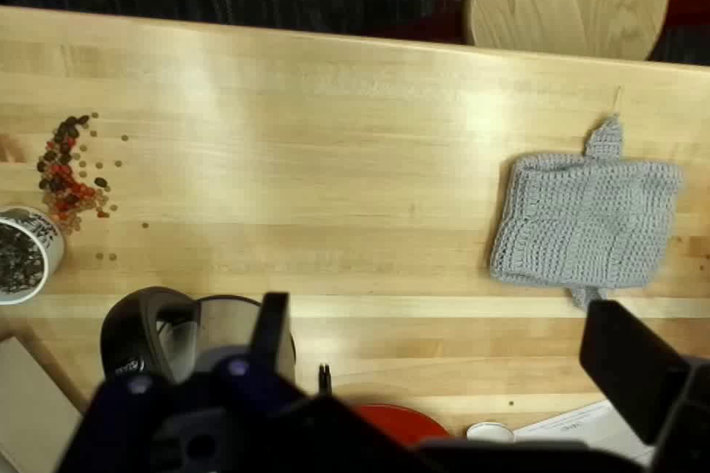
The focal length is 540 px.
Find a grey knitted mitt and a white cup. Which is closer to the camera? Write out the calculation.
Grey knitted mitt: pixel (588, 220), depth ~ 57.9 cm
White cup: pixel (50, 239), depth ~ 49.9 cm
Depths: 49.9 < 57.9
Closer to the camera: white cup
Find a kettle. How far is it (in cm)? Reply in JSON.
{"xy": [228, 319], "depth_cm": 52.8}
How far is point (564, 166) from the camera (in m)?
0.558
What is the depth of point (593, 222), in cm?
58.1
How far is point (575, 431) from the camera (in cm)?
67.0
